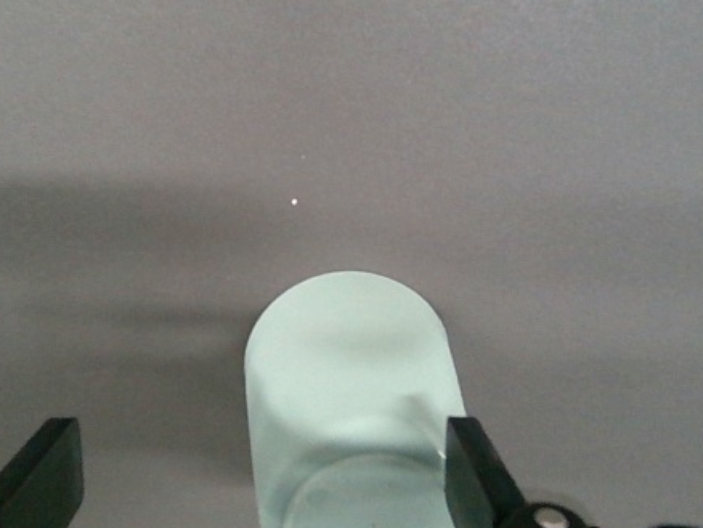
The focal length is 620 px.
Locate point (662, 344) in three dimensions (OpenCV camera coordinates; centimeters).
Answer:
(11.7, 3.0, 24.8)

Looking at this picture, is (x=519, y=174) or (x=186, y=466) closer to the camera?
(x=519, y=174)

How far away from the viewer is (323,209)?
21.8cm

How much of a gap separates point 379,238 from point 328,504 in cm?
10.0

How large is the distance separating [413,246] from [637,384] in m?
0.106

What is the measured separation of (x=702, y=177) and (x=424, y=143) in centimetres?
10.0

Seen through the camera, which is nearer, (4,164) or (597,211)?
(4,164)

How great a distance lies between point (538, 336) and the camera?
242 mm

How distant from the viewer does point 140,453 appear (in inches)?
9.49

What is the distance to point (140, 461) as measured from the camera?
242 millimetres

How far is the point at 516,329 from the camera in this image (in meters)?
0.241

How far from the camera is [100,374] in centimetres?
22.9

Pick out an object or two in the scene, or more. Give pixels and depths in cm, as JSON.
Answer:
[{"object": "pale green cup", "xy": [355, 434], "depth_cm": 15.3}]

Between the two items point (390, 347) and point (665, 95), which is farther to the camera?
point (665, 95)

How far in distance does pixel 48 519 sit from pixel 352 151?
0.462 feet

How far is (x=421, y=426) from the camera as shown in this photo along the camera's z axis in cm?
16.0

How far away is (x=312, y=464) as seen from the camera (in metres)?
0.152

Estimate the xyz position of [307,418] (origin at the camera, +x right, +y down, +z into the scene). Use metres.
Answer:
(-0.012, 0.040, 0.164)
